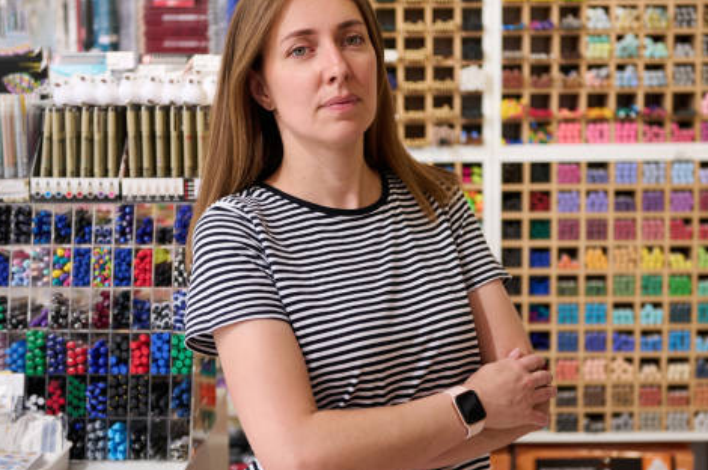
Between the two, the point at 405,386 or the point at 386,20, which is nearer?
the point at 405,386

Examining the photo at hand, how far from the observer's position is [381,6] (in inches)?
163

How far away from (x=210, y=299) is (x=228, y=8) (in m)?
3.37

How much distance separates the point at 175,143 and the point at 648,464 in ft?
9.81

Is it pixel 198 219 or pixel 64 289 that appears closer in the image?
pixel 198 219

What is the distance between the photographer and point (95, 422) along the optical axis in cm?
243

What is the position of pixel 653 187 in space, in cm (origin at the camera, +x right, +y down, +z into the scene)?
(148, -24, 412)

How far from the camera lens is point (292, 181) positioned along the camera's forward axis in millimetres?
1581

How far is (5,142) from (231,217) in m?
1.30

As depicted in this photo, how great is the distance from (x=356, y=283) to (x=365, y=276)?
2 centimetres

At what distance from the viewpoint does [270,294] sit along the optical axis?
141 cm

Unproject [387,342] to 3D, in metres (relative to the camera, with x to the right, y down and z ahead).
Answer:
(0.06, 0.19, 1.46)

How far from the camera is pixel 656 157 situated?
4.12m

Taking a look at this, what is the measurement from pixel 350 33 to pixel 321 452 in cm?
74

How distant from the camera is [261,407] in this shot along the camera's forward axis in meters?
1.34

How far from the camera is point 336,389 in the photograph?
143 centimetres

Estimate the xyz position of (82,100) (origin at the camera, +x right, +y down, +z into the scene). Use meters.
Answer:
(-0.80, -0.40, 2.49)

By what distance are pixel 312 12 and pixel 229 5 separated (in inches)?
122

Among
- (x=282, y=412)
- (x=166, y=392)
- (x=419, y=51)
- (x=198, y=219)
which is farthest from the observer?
(x=419, y=51)

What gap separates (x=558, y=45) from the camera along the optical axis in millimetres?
4114

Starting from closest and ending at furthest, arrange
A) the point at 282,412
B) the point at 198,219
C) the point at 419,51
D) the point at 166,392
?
the point at 282,412, the point at 198,219, the point at 166,392, the point at 419,51

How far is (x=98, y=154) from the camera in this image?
8.11ft

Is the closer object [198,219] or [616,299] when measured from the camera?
[198,219]
